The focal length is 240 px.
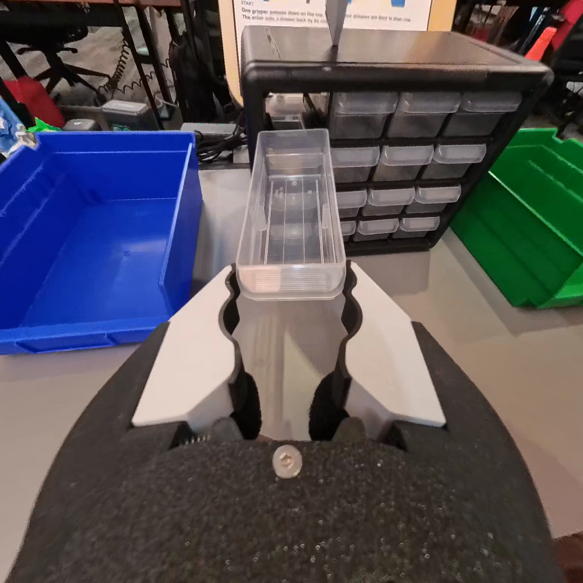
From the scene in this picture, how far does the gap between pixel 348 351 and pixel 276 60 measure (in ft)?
0.73

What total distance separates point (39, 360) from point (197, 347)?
0.30 meters

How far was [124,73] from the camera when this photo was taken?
256.0 cm

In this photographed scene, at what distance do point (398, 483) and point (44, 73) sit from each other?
3439mm

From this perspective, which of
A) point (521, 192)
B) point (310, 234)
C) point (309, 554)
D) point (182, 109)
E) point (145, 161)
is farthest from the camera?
point (182, 109)

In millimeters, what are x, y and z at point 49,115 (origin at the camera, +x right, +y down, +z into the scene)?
(-1755, -1272, 1771)

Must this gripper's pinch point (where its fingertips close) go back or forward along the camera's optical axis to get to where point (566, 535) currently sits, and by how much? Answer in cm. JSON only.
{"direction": "forward", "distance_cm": 4.7}

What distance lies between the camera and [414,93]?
8.20 inches

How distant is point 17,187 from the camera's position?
0.30 m

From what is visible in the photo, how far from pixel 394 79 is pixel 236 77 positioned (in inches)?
10.65

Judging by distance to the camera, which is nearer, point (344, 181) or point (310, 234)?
point (310, 234)

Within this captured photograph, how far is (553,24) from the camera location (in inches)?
69.39

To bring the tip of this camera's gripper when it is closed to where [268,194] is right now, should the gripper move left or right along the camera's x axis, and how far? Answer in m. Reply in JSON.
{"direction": "left", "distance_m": 0.019}

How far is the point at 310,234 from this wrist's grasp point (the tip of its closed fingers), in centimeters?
4.1

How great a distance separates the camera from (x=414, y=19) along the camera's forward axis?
1.179 feet

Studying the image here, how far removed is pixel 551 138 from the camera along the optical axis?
42.2cm

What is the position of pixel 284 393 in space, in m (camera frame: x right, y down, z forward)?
(-0.007, 0.106, 0.253)

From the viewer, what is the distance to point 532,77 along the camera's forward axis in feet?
0.67

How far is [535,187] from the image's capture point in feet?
1.47

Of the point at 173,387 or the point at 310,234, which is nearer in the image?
the point at 173,387

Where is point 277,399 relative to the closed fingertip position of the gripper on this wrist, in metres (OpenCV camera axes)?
(-0.014, 0.125, 0.098)

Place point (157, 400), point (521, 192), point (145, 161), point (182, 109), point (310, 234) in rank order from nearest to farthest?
1. point (157, 400)
2. point (310, 234)
3. point (145, 161)
4. point (521, 192)
5. point (182, 109)

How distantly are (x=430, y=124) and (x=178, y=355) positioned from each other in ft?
0.97

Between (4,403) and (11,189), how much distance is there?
0.802 feet

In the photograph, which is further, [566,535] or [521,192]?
[521,192]

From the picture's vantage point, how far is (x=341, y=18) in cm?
20.4

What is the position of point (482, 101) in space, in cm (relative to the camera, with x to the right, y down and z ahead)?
(16.9, -16.9, 21.7)
